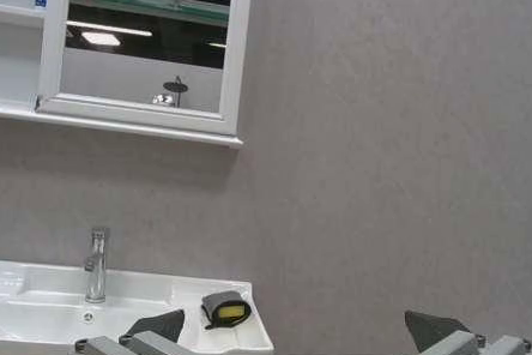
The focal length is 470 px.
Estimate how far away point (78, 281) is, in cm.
123.5
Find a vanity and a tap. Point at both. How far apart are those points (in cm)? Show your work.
Vanity: pixel (103, 25), depth ≈ 114.6 cm
Tap: pixel (95, 265), depth ≈ 118.4 cm
Gap in the image plane ≈ 59.6 cm
Depth gap = 118.4 − 114.6 = 3.8 cm
Straight-line distance = √(gap in the image plane² + depth gap²) = √(59.6² + 3.8²) = 59.7 cm
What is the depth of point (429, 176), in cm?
137.2
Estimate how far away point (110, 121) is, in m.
1.143
